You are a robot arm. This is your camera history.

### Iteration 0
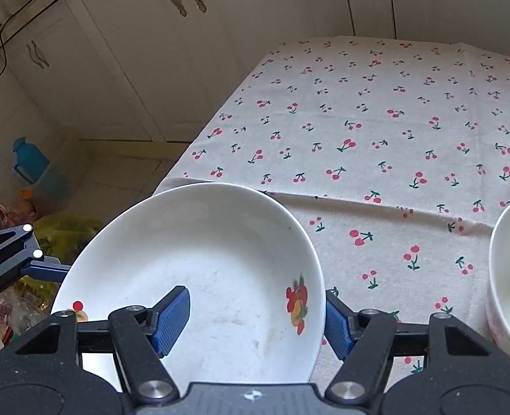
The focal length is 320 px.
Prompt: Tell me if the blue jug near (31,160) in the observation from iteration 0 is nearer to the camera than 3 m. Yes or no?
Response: yes


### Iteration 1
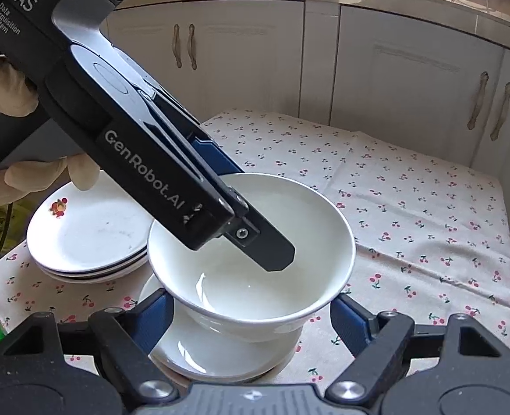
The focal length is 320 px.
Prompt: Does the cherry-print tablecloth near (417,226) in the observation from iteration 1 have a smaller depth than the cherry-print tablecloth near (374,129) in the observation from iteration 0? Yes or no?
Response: no

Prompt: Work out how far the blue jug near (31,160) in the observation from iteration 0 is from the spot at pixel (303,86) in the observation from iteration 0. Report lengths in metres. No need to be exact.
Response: 1.42 m

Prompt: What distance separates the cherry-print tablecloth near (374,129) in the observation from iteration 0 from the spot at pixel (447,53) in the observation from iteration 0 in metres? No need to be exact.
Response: 0.19 m

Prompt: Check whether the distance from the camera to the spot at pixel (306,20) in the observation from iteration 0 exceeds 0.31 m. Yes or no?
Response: yes

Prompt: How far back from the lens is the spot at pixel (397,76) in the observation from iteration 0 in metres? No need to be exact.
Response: 0.33 m

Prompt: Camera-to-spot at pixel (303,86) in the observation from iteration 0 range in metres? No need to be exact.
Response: 0.36 m

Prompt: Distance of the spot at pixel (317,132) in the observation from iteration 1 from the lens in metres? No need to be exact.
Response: 0.57 m

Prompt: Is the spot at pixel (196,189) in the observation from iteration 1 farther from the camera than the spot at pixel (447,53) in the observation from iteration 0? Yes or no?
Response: no

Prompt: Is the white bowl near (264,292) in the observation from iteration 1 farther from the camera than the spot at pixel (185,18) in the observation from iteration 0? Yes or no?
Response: no

